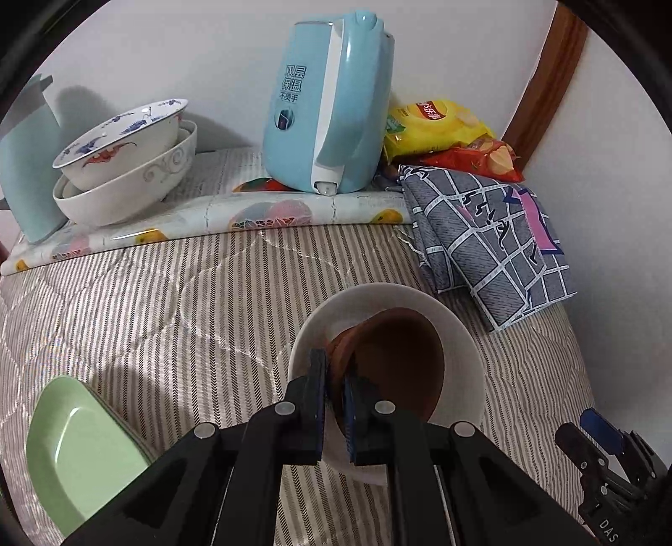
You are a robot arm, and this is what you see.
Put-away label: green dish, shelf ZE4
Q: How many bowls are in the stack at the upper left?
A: There are two bowls in the stack.
Q: distance camera the spot at (355, 412)
I need it in meters. Return JSON.
A: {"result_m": 0.078}
Q: What depth does the camera see the white bowl located at (462, 336) at? I need it in meters. Return JSON.
A: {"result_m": 0.156}
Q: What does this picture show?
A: A black gripper reaches towards a brown, rounded object in a white dish on a striped quilted cloth, with bowls, a kettle, snack bags, a folded patterned cloth and a green dish around it.
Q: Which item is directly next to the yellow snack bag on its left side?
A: The light blue kettle.
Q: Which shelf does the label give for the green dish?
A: The label gives shelf ZE4.
